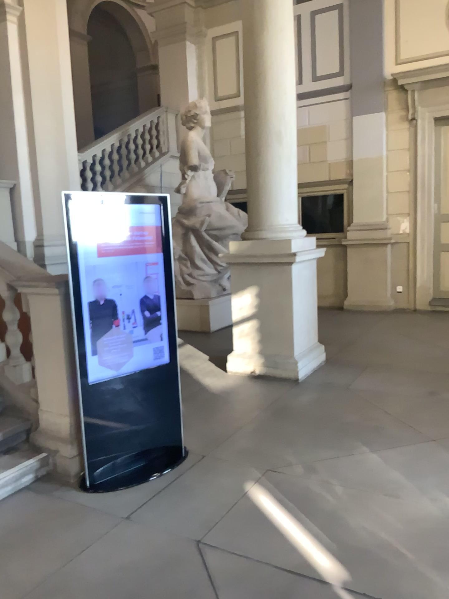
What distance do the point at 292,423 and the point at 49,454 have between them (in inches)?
72.1

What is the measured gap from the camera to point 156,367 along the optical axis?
3.41 m

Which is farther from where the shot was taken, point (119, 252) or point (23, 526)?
point (119, 252)

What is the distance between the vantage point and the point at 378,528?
254cm

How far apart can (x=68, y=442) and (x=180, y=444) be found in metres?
0.75

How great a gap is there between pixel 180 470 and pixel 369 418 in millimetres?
1624

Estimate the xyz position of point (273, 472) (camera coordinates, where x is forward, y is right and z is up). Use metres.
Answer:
(3.18, 0.32, -1.14)

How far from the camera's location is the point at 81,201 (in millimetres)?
3133

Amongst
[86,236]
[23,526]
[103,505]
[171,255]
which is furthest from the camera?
[171,255]

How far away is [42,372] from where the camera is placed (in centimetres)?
334

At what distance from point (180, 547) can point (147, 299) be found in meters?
1.53

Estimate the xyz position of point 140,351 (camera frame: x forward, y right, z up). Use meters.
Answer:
(3.36, -0.56, -0.39)

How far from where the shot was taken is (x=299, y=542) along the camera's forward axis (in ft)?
8.05

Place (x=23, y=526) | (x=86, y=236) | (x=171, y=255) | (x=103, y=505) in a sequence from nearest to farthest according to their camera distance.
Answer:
(x=23, y=526)
(x=103, y=505)
(x=86, y=236)
(x=171, y=255)

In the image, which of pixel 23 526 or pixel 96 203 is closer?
pixel 23 526

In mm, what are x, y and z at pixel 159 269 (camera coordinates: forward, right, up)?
(3381, -436, 161)

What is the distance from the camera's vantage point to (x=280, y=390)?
15.9ft

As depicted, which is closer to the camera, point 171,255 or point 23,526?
point 23,526

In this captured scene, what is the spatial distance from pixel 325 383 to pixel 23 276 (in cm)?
300

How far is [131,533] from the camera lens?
2.60 m

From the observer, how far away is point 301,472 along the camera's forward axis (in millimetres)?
3160

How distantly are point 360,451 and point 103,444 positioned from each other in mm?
1718

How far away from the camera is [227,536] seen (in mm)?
2545
